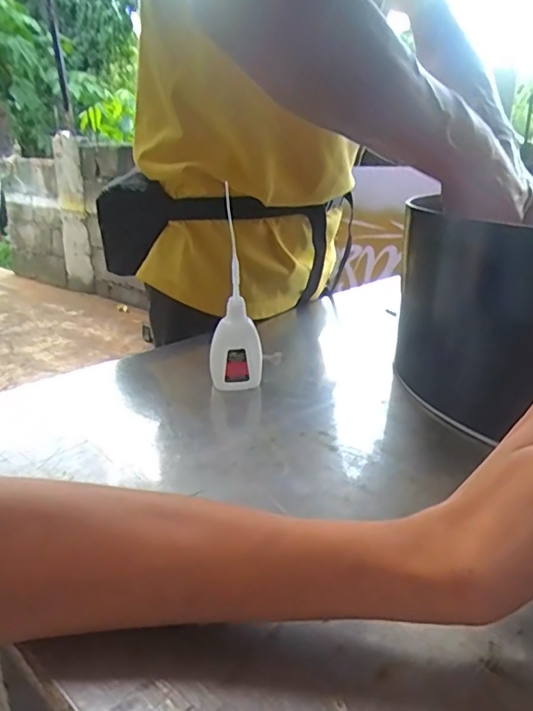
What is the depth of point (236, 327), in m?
0.440
